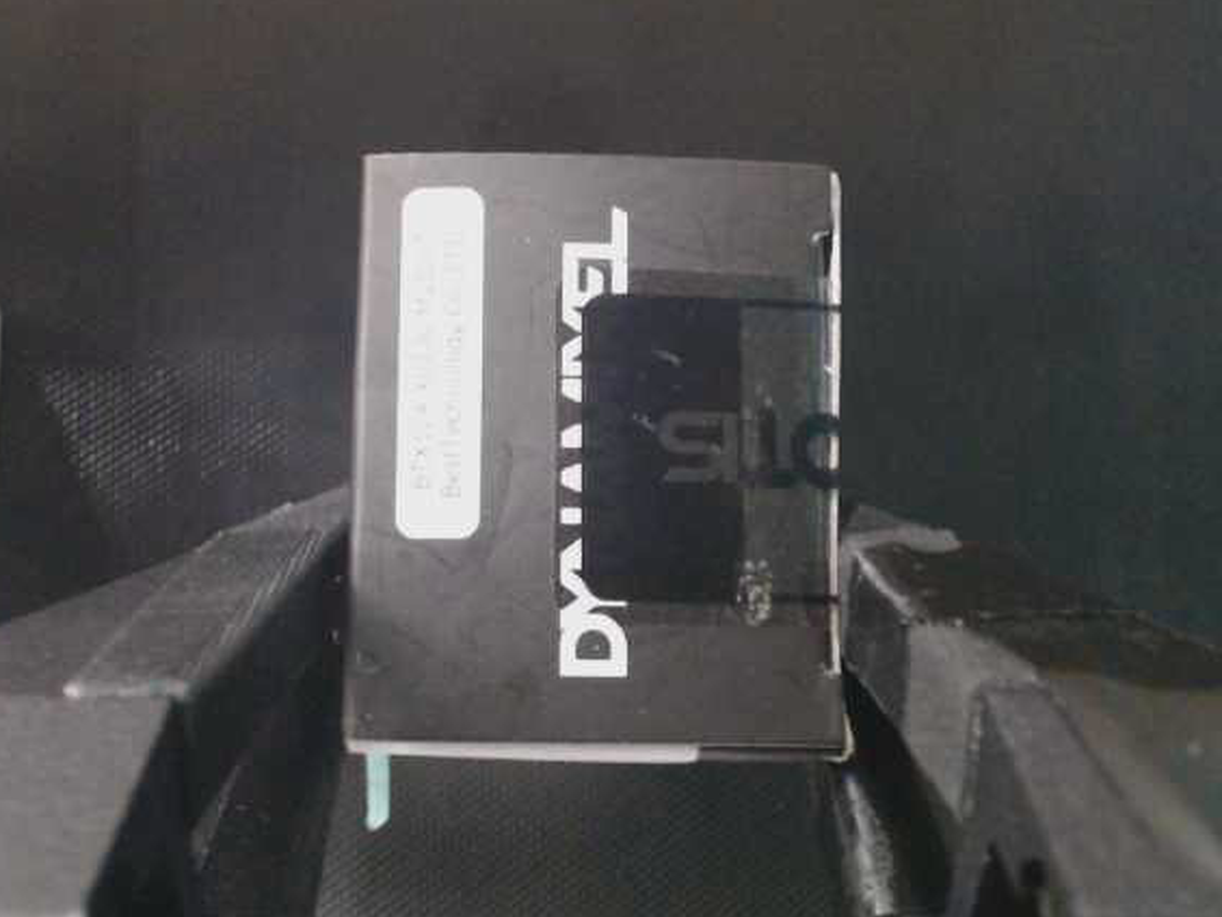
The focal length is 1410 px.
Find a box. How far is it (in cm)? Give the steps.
Pixel: (595, 481)
Endpoints: (595, 757), (610, 158)
Size in the image = √((610 − 595)² + (757 − 158)²) = 599 px
Real size ≈ 5.7 cm
Distance = focal length × real size / size in the image = 1410 × 5.7 / 599 = 13.4 cm
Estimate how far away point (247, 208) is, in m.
0.198
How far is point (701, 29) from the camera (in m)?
0.210
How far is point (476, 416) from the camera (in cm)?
13.2
